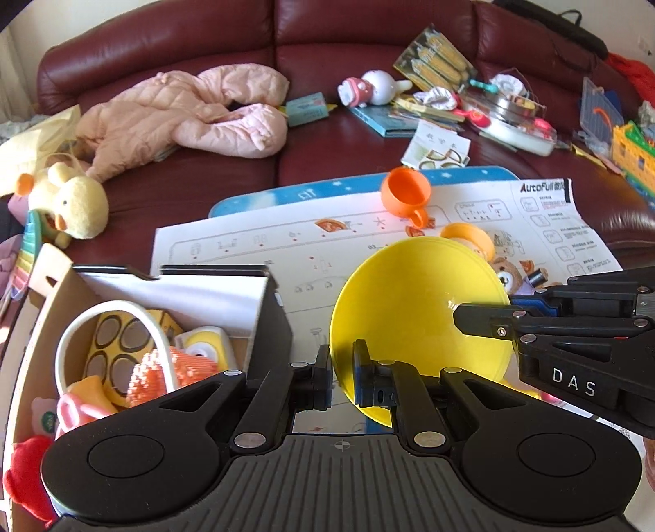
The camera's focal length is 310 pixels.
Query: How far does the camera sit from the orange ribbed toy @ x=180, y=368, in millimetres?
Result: Estimated at 181 mm.
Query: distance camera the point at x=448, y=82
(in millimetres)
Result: The point at x=448, y=82 sits about 800 mm away.
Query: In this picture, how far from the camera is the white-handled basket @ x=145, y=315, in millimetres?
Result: Approximately 197 mm.
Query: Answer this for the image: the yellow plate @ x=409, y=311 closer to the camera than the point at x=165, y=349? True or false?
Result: true
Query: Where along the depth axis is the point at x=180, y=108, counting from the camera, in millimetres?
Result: Estimated at 580 mm.
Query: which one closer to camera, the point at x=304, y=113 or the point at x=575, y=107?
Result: The point at x=304, y=113.
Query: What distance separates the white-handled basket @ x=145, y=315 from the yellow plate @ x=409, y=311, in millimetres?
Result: Somewhere around 189 mm.
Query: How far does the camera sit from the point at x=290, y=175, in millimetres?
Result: Around 583 mm.
